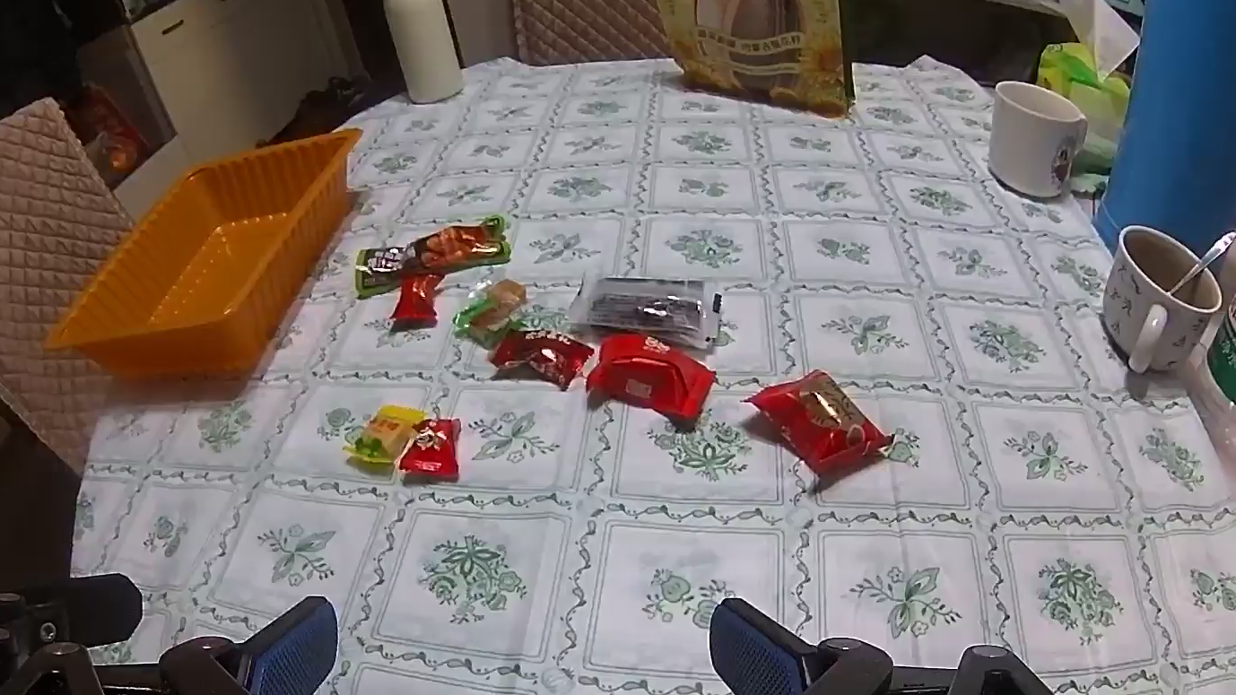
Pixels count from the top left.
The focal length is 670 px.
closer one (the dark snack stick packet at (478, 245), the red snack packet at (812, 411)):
The red snack packet
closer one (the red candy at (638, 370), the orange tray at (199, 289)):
The red candy
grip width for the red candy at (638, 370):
3.5 cm
